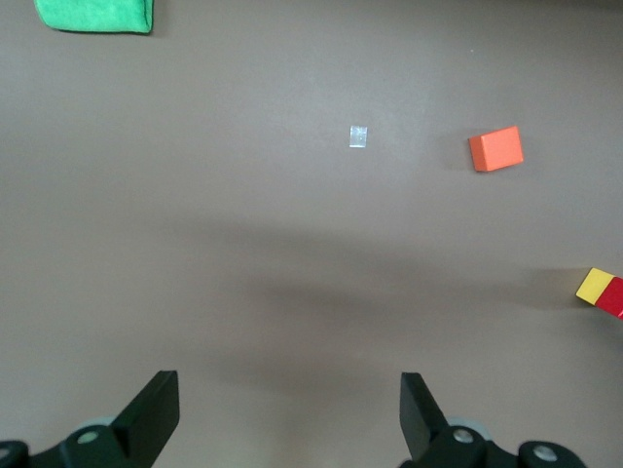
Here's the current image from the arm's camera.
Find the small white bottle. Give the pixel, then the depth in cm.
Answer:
There isn't a small white bottle in this view.
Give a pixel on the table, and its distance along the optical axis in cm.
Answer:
(x=288, y=409), 64.6 centimetres
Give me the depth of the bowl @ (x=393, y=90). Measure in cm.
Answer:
I can't tell, because I don't see any bowl.
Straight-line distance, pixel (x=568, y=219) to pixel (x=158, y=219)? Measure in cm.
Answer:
62.3 centimetres
